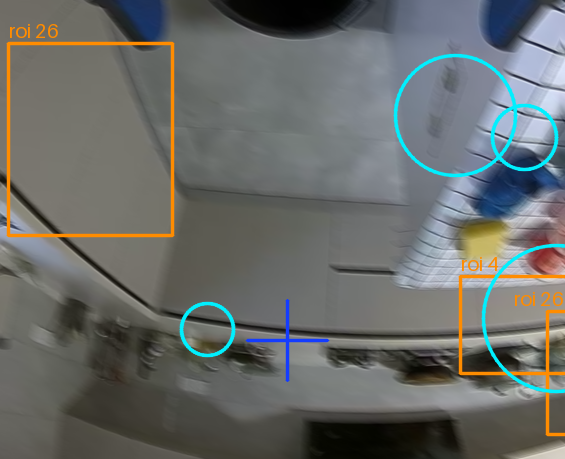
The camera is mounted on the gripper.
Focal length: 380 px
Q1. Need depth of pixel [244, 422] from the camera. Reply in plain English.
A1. It's about 6.6 ft away.

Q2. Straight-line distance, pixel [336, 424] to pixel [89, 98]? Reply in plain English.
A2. ~6.4 ft

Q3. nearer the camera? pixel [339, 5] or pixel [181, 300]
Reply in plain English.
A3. That's pixel [339, 5].

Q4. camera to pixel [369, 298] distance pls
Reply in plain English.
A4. 5.8 ft or so.

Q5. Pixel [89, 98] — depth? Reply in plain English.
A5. Estimated at 3.7 ft.

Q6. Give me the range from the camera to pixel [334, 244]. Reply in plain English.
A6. The depth is 6.3 ft.

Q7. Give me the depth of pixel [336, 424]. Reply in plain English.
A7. The camera is 6.4 ft from pixel [336, 424].

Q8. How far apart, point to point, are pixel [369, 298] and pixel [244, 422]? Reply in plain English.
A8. 3.5 ft or so.

